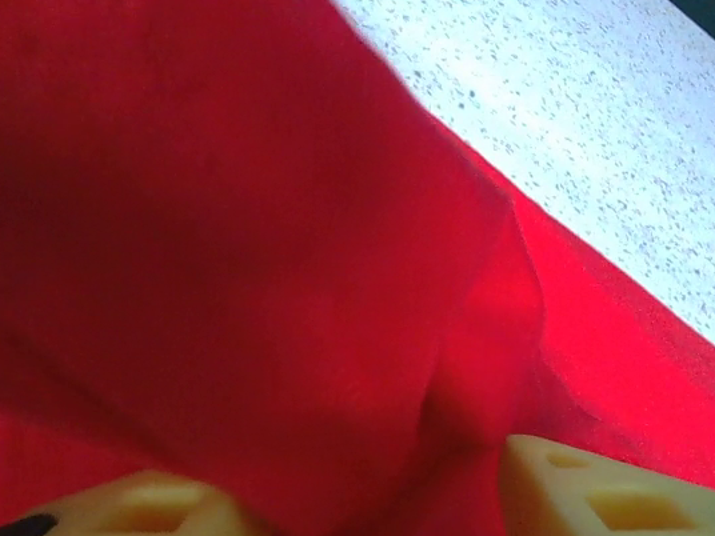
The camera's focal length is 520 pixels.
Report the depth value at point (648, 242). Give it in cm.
Approximately 22.8 centimeters.

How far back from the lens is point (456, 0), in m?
Somewhere near 0.253 meters.

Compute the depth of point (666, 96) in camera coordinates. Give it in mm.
That's 307 millimeters.

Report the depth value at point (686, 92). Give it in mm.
323 millimeters from the camera.

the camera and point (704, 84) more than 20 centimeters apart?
Yes

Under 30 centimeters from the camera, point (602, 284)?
Yes

